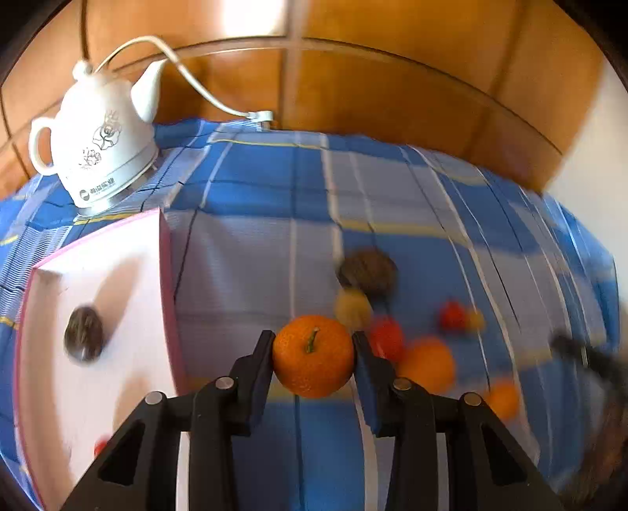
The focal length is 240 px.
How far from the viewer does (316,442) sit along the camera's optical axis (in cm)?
12.4

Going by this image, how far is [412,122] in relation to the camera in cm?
35.3

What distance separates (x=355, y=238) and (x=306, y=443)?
17.9 centimetres

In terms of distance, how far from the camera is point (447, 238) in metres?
0.246

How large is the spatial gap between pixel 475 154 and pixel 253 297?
53.9 centimetres

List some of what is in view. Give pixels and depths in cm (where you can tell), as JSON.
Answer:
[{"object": "orange tangerine", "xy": [312, 356], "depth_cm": 9.4}, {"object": "small red fruit", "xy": [99, 446]}, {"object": "dark round fruit", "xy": [83, 333]}, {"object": "white cord", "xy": [203, 94]}, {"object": "white box", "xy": [129, 315], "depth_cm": 14.9}, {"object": "white electric kettle", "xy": [97, 146]}]

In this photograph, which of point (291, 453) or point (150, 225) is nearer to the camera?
point (291, 453)

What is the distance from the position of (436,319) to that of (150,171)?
1.221 ft

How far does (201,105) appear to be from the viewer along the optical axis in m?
0.305

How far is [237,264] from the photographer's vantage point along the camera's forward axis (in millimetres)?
185

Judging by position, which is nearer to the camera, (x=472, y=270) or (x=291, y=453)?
(x=291, y=453)

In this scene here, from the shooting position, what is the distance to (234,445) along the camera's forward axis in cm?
11.6

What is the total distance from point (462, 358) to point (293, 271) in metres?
0.164

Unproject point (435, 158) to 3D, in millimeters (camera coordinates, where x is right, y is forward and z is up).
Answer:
(225, 361, 210)

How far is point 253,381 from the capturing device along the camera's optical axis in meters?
0.080

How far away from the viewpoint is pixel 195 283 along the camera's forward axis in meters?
0.173

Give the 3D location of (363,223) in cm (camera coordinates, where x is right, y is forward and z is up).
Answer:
(5.2, 23.8, 5.1)

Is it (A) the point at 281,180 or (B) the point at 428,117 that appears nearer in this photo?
(A) the point at 281,180
